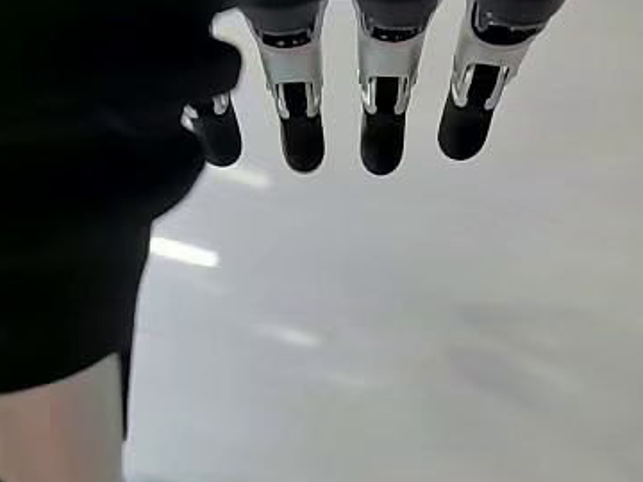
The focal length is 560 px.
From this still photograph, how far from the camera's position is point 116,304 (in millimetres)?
74

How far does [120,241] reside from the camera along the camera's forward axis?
0.208 ft

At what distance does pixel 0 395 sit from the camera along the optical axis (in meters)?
0.07

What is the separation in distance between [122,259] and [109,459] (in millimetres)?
48

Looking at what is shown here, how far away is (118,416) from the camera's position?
0.307 feet

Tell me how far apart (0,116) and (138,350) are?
25.7 cm

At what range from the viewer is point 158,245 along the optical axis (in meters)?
0.32

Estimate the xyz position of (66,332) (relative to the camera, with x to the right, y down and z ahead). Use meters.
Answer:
(-0.031, 0.011, 0.068)

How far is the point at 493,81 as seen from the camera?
158 mm

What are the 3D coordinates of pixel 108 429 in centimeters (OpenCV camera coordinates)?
(-3.5, 3.1, 9.0)

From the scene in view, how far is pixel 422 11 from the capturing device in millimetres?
118

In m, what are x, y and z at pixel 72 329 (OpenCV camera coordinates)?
(-0.030, 0.011, 0.069)

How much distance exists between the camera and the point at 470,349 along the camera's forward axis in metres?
0.24

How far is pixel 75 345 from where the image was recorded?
0.234ft
